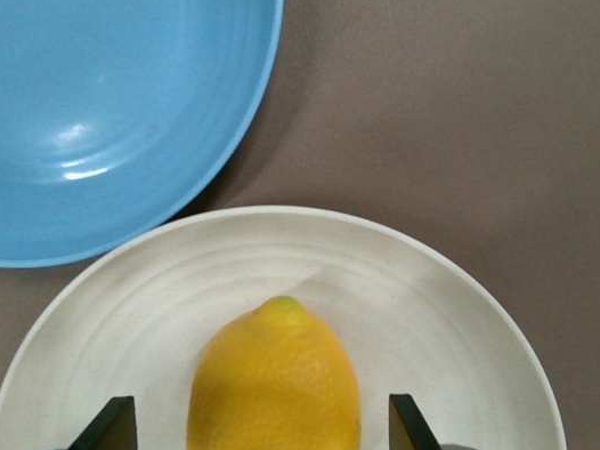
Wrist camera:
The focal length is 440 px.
(1) Please provide the camera-relative position of the small smooth oval yellow-orange lemon as an (x, y, z) triple in inches, using the convention x right, y down, z forward.
Solution: (-0.2, 2.1, 5.2)
